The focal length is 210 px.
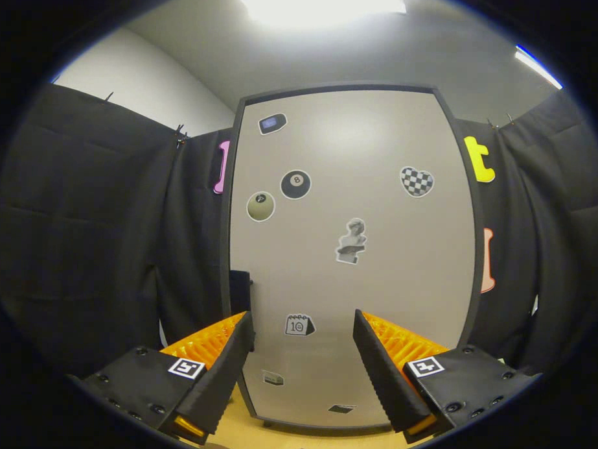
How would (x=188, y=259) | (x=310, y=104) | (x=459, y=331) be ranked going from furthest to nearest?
(x=188, y=259), (x=310, y=104), (x=459, y=331)

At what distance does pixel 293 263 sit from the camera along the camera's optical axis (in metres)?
0.280

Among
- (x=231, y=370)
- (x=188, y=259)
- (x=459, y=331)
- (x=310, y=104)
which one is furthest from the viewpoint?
(x=188, y=259)

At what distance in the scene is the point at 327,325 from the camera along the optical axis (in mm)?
257

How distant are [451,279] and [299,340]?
0.240 m

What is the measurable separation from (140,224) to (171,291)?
37.5 cm

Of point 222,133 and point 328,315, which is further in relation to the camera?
point 222,133

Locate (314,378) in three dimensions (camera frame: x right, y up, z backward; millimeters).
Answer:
(25, -288, -252)

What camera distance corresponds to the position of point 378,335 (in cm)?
10.0

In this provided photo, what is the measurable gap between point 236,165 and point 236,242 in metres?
0.148

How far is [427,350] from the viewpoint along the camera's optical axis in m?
0.072

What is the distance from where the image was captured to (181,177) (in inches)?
35.38

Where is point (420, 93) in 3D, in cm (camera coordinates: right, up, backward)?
(21.0, 26.1, -24.2)

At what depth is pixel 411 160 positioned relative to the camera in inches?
9.57

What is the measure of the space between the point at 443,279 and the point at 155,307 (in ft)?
3.464

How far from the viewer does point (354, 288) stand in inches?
9.96

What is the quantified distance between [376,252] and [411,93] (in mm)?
313

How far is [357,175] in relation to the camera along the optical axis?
26.6 centimetres

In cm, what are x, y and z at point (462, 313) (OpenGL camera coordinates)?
(23.0, -14.1, -19.6)

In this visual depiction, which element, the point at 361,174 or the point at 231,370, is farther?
the point at 361,174

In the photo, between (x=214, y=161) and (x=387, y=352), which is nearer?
(x=387, y=352)

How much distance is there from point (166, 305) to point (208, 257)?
1.133 feet

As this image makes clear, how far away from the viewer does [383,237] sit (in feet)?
0.813
